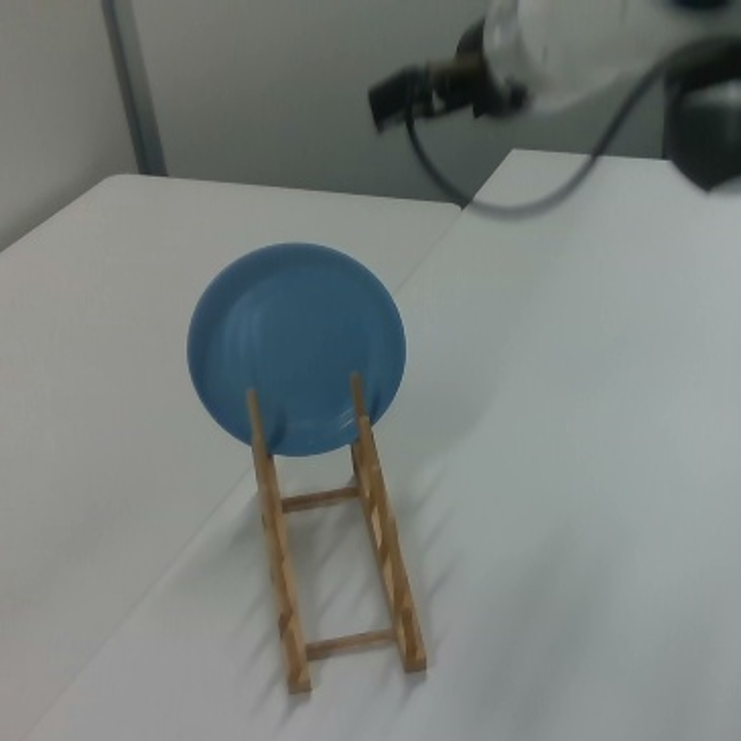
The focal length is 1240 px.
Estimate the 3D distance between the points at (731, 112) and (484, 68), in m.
0.185
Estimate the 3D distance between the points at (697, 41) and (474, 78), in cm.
20.4
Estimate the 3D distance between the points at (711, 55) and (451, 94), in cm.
20.5
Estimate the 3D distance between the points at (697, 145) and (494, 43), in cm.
15.5
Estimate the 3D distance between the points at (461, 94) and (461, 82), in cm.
0.9
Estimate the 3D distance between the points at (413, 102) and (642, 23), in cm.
23.0
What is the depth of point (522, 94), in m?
0.840
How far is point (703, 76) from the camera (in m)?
0.795
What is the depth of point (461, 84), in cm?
89.6
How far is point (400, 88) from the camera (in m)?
0.908
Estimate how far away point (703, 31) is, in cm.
71.9
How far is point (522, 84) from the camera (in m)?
0.830
